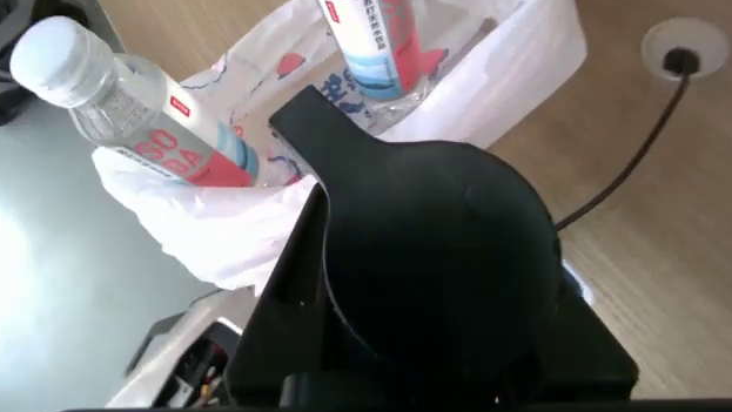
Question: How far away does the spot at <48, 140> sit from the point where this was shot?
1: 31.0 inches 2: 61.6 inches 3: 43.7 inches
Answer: 2

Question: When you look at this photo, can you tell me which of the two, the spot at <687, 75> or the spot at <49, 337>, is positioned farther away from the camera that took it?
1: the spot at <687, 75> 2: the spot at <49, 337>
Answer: 2

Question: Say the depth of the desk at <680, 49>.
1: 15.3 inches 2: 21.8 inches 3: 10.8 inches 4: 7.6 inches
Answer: 3

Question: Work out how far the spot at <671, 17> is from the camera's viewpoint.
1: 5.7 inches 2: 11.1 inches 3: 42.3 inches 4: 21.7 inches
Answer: 2

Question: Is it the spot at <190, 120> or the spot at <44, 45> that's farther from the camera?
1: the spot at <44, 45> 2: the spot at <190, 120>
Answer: 2

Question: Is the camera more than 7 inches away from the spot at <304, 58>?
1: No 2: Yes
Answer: 2

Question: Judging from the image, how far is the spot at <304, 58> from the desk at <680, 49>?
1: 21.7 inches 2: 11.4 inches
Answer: 2

